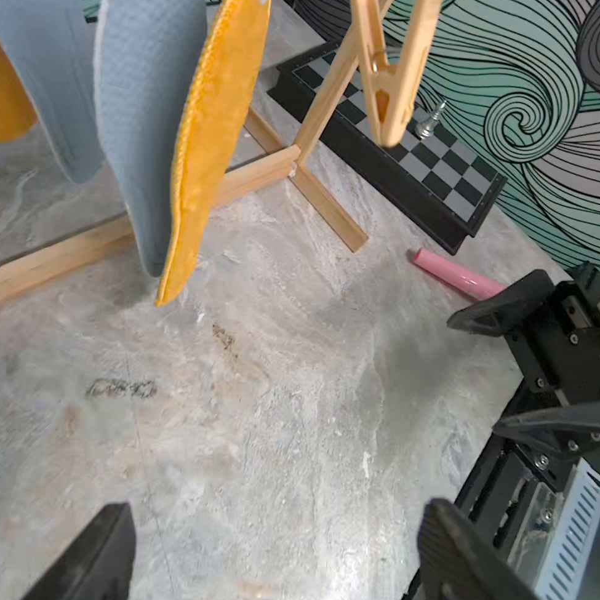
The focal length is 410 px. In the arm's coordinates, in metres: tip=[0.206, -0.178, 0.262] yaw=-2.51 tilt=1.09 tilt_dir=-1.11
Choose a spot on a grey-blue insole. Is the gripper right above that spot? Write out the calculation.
Grey-blue insole: pixel (152, 21)
Where the gripper would land: (165, 561)
Error right in the picture ≈ -0.059 m
Error up in the picture ≈ 0.211 m
Picture right, in the arm's axes = (cos(yaw), sin(yaw)) = (cos(-2.51), sin(-2.51)) = (-0.807, -0.590)
Picture up, in the arm's axes = (-sin(yaw), cos(yaw)) = (0.590, -0.807)
Move = error right · picture right + error up · picture up = -0.059 · (-0.807, -0.590) + 0.211 · (0.590, -0.807) = (0.172, -0.135) m
New position = tip + move = (0.206, -0.178) + (0.172, -0.135) = (0.378, -0.313) m
Length of the move = √(0.172² + (-0.135)²) = 0.219 m
Lined up (within 0.02 m)? 0.219 ≥ 0.02, so no
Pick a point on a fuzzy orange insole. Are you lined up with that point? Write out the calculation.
Fuzzy orange insole: pixel (222, 82)
Where the gripper would land: (165, 561)
Error right in the picture ≈ -0.019 m, after correcting for the viewing angle (in raw pixels, the point is right of the landing spot)
Error up in the picture ≈ 0.205 m
Picture right, in the arm's axes = (cos(yaw), sin(yaw)) = (cos(-2.51), sin(-2.51)) = (-0.807, -0.590)
Picture up, in the arm's axes = (-sin(yaw), cos(yaw)) = (0.590, -0.807)
Move = error right · picture right + error up · picture up = -0.019 · (-0.807, -0.590) + 0.205 · (0.590, -0.807) = (0.136, -0.154) m
New position = tip + move = (0.206, -0.178) + (0.136, -0.154) = (0.342, -0.332) m
Length of the move = √(0.136² + (-0.154)²) = 0.205 m
Lined up (within 0.02 m)? 0.205 ≥ 0.02, so no
